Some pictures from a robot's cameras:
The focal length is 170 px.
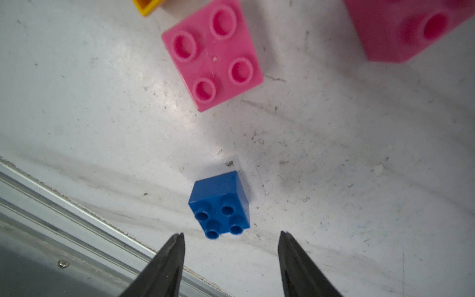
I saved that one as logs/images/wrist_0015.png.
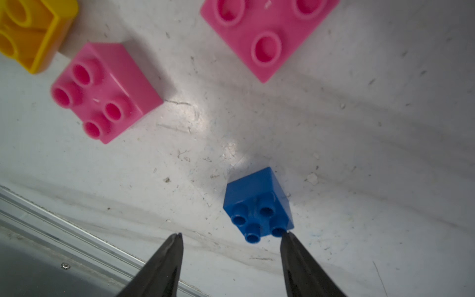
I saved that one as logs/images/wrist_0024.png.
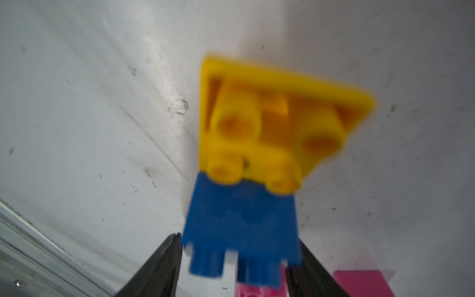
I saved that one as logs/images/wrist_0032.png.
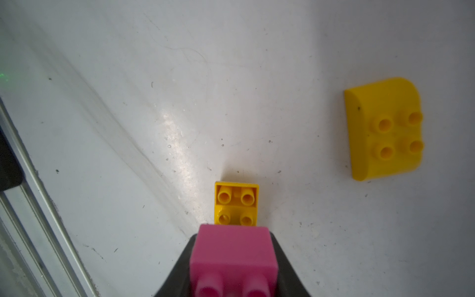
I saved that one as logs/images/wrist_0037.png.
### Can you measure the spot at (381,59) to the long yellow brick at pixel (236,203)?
5.3 inches

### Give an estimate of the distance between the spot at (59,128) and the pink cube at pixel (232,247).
6.7 inches

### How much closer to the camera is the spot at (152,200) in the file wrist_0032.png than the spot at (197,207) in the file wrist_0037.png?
1.9 inches

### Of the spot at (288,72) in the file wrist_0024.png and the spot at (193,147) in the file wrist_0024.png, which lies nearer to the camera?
The spot at (288,72) in the file wrist_0024.png

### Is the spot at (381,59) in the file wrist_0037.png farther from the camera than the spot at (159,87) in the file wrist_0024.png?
Yep

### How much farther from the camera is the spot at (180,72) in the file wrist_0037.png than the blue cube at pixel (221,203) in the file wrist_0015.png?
1.1 inches

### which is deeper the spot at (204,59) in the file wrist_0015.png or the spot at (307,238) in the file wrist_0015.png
The spot at (307,238) in the file wrist_0015.png

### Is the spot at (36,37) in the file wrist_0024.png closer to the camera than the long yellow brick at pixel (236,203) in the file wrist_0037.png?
Yep

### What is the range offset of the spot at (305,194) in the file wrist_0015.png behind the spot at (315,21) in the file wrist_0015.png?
1.7 inches

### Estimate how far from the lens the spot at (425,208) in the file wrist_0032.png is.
3.4 inches

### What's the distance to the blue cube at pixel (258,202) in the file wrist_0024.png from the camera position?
3.4 inches

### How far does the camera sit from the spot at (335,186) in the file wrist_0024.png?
4.0 inches

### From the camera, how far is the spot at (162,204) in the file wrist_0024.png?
5.1 inches

